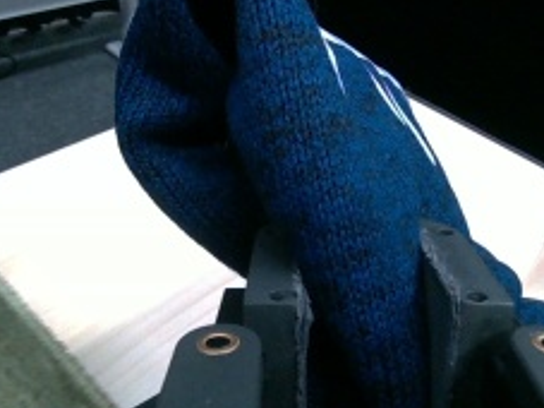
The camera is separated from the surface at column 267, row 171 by 0.088 meters.
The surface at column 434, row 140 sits 0.618 meters from the camera.
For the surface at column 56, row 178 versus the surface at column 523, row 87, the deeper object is the surface at column 523, row 87.
